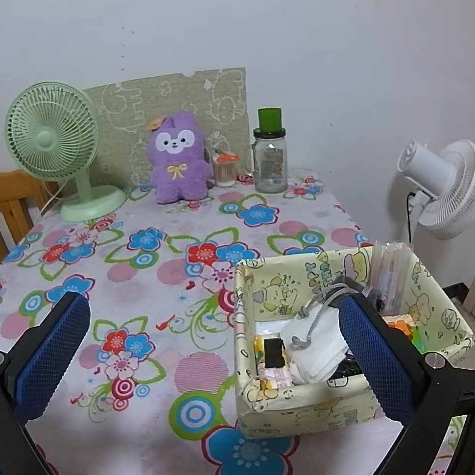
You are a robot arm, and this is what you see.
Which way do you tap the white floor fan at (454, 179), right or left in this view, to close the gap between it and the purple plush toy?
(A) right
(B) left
B
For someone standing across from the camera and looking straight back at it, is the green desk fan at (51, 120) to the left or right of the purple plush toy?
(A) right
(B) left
A
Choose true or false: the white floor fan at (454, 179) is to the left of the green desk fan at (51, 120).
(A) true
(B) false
B
